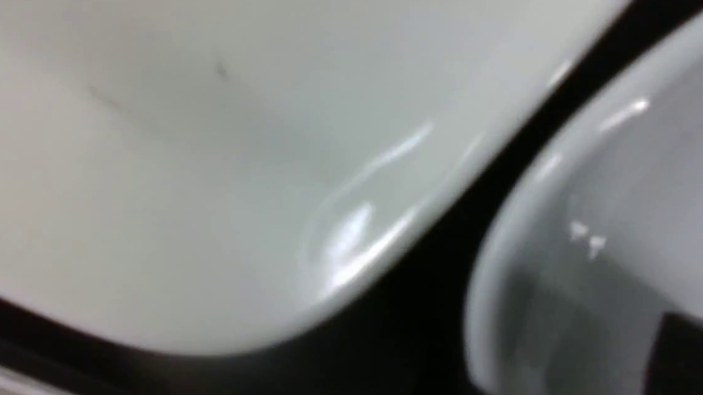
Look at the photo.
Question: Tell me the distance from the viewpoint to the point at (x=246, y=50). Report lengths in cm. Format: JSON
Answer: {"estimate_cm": 8.1}

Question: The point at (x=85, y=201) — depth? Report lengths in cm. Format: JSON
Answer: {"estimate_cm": 8.6}

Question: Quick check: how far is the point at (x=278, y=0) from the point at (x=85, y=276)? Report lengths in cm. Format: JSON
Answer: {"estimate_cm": 5.1}

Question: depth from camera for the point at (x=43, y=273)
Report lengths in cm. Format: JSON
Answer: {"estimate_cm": 8.6}

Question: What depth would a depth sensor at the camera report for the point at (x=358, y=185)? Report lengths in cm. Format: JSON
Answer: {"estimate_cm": 8.2}

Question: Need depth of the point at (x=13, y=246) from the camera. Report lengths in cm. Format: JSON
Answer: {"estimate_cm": 8.5}

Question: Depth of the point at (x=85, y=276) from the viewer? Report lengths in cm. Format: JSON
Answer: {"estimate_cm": 8.7}

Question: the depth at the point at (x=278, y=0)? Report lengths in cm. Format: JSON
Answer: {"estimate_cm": 7.8}

